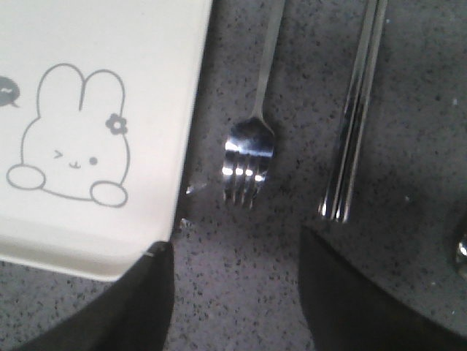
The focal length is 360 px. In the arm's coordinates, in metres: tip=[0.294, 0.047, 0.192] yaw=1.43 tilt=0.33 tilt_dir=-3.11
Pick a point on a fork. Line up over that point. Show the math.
Fork: at (250, 142)
Where the gripper would land: (247, 220)
Offset right in the picture ≈ 0.002 m
Offset up in the picture ≈ 0.043 m
Picture right, in the arm's axes = (cos(yaw), sin(yaw)) = (cos(1.43), sin(1.43)) = (0.140, 0.990)
Picture up, in the arm's axes = (-sin(yaw), cos(yaw)) = (-0.990, 0.140)
Move = offset right × picture right + offset up × picture up = 0.002 × (0.140, 0.990) + 0.043 × (-0.990, 0.140) = (-0.042, 0.008) m
Target = tip + move = (0.294, 0.047) + (-0.042, 0.008) = (0.252, 0.055) m
Length of the move = √((-0.042)² + 0.008²) = 0.043 m
Lined up before moving (within 0.02 m)? 0.043 ≥ 0.02, so no
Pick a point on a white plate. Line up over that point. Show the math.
White plate: at (103, 71)
Where the gripper would land: (247, 220)
Offset right in the picture ≈ -0.075 m
Offset up in the picture ≈ 0.082 m
Picture right, in the arm's axes = (cos(yaw), sin(yaw)) = (cos(1.43), sin(1.43)) = (0.140, 0.990)
Picture up, in the arm's axes = (-sin(yaw), cos(yaw)) = (-0.990, 0.140)
Move = offset right × picture right + offset up × picture up = -0.075 × (0.140, 0.990) + 0.082 × (-0.990, 0.140) = (-0.092, -0.063) m
Target = tip + move = (0.294, 0.047) + (-0.092, -0.063) = (0.202, -0.016) m
Length of the move = √((-0.092)² + (-0.063)²) = 0.112 m
Lined up before moving (within 0.02 m)? 0.112 ≥ 0.02, so no
